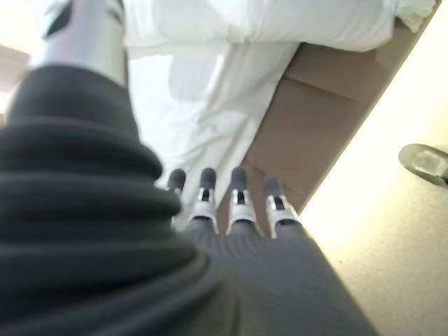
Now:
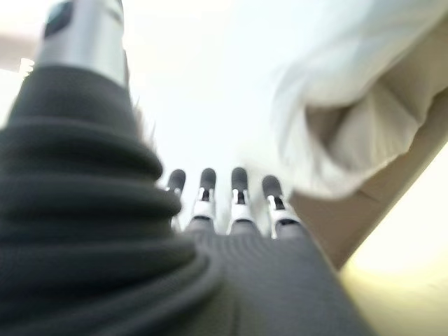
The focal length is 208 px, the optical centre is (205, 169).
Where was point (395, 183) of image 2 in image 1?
[310, 173]
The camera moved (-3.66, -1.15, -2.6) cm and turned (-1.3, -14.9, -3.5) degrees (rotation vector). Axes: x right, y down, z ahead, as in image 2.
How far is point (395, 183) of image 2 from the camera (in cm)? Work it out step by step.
Same point in image 1: (310, 173)
Lens distortion: small
With the camera's turn undone = (310, 173) rotated by (1.3, 14.9, 3.5) degrees = (390, 178)
Shift in x = 390 − 395 = -5 px, too small to triangulate
Depth by eye ≈ 38.3 cm
